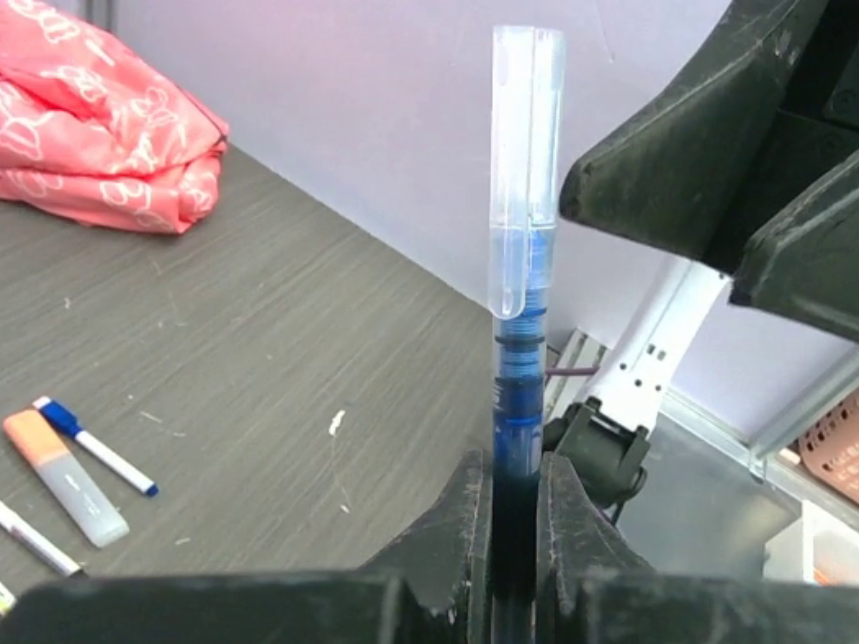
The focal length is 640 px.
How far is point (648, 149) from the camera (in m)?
0.15
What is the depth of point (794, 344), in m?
0.77
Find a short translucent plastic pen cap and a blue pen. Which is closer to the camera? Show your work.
Short translucent plastic pen cap: at (527, 53), depth ≈ 9.3 cm
Blue pen: at (66, 424), depth ≈ 46.6 cm
Compare the depths: 9.3 < 46.6
Closer: short translucent plastic pen cap
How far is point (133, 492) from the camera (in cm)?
46.6
